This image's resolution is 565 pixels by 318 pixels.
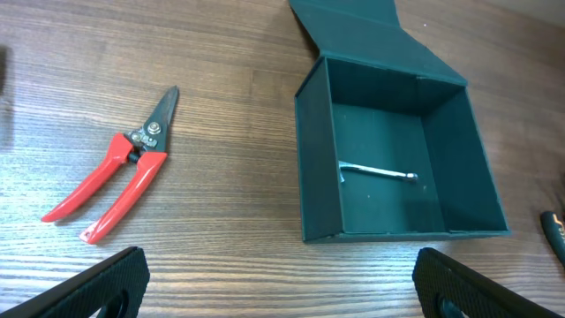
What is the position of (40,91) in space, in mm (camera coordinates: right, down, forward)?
(-231, -65, 269)

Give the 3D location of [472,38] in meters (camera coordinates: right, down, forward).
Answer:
(0.359, -0.229, 0.535)

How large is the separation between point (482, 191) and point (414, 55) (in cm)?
18.5

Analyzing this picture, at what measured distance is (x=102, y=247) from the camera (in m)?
0.243

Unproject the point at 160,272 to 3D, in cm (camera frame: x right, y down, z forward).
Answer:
(-10.8, 9.9, 25.0)

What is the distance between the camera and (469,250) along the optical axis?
1.197 feet

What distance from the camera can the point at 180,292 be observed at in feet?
0.819

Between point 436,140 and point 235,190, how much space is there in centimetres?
27.6

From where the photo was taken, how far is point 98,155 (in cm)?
26.6

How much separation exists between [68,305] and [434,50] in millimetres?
565

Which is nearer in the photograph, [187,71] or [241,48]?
[187,71]

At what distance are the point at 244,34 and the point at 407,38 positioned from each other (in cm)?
24.4

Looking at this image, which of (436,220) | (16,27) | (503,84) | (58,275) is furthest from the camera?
(503,84)

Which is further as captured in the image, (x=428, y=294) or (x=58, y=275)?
(x=58, y=275)

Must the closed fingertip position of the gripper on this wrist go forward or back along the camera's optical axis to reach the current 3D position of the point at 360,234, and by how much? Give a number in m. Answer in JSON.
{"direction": "forward", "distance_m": 0.144}

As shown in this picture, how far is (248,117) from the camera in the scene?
32.9cm

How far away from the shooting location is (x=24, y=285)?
0.717ft

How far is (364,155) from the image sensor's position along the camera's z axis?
14.23 inches

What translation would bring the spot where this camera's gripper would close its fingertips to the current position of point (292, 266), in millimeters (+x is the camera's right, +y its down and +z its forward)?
(11, 73, 192)

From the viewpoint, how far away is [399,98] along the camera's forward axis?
371mm

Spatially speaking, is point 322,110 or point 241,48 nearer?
point 322,110

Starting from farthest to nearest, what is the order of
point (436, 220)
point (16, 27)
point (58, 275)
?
1. point (436, 220)
2. point (16, 27)
3. point (58, 275)

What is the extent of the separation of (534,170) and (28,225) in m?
0.657

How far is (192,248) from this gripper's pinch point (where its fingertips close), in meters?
0.195

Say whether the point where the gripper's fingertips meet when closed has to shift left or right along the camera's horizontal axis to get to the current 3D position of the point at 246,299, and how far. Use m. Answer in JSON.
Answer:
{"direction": "left", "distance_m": 0.032}

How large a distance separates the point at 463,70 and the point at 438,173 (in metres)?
0.232

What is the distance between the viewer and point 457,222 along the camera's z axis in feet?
1.135
